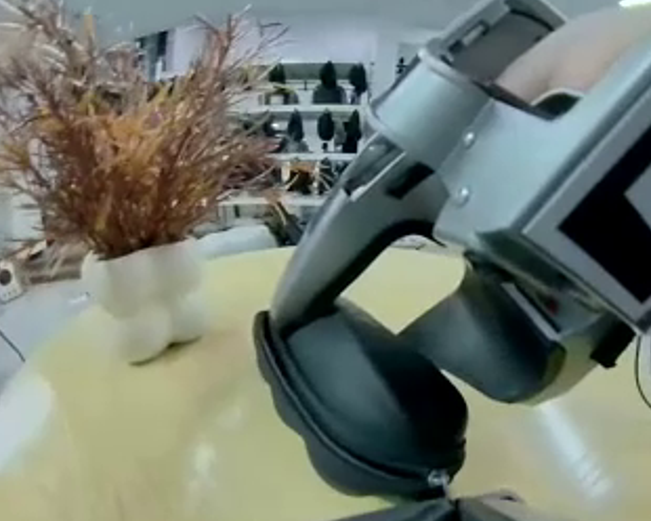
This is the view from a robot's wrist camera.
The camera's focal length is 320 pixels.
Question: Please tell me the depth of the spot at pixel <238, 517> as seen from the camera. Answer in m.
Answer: It's 0.115 m away.

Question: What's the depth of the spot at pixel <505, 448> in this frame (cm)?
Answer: Roughly 12.6 cm.

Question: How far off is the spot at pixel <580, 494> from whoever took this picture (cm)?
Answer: 8.6 cm or so.

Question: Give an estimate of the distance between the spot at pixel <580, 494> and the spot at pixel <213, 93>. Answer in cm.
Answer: They're about 34.3 cm apart.

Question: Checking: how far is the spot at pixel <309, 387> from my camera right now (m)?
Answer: About 0.132 m.

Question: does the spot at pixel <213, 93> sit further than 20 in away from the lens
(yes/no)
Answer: no

